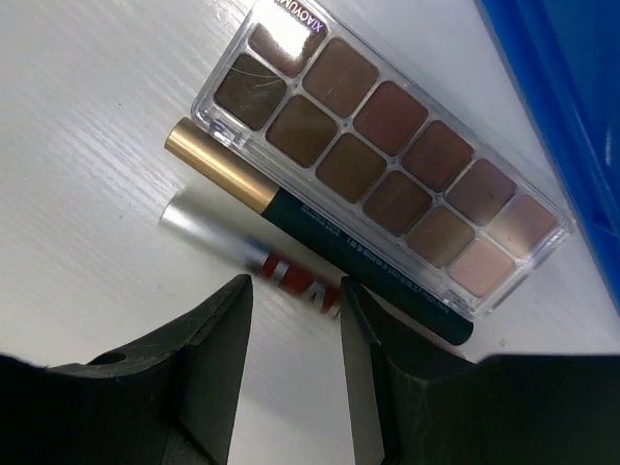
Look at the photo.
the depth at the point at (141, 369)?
6.5 cm.
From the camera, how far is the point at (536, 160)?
14.1 cm.
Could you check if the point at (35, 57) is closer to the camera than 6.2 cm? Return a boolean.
False
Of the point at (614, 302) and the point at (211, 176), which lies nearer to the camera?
The point at (211, 176).
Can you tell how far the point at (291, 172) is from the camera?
14.3 cm.
